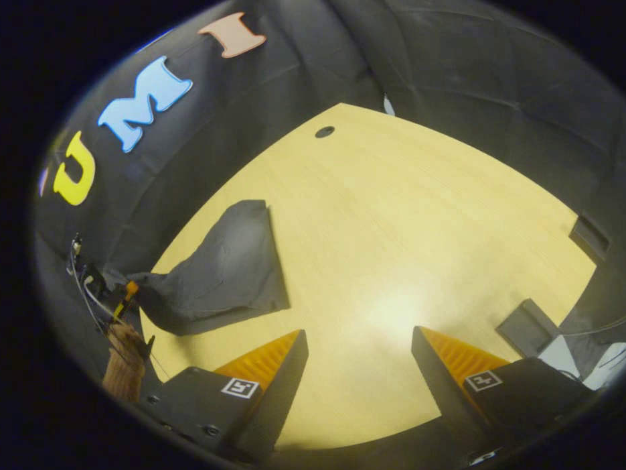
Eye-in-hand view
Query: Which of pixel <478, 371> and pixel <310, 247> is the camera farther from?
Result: pixel <310, 247>
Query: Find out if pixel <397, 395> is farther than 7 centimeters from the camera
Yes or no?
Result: yes
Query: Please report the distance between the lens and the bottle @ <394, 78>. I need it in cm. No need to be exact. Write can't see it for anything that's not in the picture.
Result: can't see it
